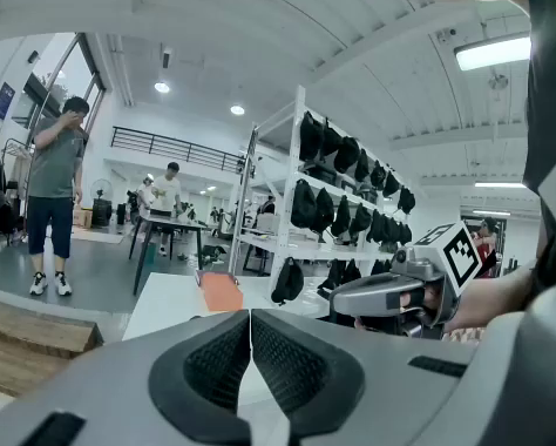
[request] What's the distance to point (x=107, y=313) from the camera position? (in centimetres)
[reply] 88 cm
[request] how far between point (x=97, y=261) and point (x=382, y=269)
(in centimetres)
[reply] 337 cm
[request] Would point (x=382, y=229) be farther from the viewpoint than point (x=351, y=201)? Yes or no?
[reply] Yes
